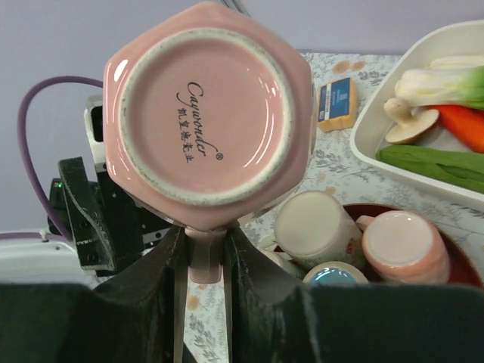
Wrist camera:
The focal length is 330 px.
- Can I get the width of the pink faceted mug at pixel column 208, row 128, in centimeters?
= 6.4
- what is distance of the red tray to the camera
(Unit: centimeters)
= 40.0
